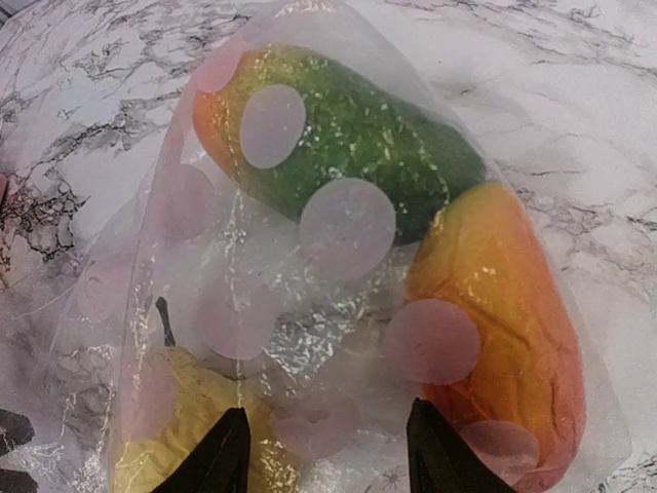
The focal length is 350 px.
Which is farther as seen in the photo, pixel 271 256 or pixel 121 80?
pixel 121 80

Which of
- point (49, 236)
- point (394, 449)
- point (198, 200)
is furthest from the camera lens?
point (49, 236)

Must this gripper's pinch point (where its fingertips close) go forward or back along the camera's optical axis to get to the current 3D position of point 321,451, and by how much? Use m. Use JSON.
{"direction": "forward", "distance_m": 0.035}

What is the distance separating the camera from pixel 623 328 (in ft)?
0.378

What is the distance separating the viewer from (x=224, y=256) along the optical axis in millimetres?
158

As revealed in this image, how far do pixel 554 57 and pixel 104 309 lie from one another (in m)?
0.290

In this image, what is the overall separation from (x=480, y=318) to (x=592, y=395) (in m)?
0.086

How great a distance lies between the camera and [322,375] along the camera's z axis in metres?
0.136

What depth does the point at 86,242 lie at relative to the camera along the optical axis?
186 mm

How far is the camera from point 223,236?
0.160 meters

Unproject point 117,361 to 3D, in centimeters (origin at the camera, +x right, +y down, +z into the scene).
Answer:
(-11.1, 6.4, 16.4)

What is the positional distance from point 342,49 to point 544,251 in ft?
0.473

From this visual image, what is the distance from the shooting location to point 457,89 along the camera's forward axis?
0.509 ft

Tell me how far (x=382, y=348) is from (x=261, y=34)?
189 millimetres

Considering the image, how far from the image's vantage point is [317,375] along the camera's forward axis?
0.449 ft

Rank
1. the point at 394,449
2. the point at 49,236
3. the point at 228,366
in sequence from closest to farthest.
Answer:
the point at 394,449 → the point at 228,366 → the point at 49,236

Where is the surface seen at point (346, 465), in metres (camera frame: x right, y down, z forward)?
(0.011, 0.091, 0.126)

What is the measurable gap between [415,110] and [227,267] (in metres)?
0.112

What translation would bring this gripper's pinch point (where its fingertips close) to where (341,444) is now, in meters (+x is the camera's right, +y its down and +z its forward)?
(0.006, 0.031, 0.035)

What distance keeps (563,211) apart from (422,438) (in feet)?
0.385

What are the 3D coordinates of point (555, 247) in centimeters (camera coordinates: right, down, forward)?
(10.2, 0.1, 13.1)

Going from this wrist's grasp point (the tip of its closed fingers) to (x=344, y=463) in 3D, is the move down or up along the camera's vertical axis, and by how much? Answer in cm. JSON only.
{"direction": "down", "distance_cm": 3.9}

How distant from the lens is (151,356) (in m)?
0.157

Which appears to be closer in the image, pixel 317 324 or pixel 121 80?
pixel 317 324

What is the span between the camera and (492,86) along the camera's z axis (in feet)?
0.497

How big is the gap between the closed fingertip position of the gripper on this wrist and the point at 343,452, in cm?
4.9

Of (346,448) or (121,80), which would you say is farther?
(121,80)
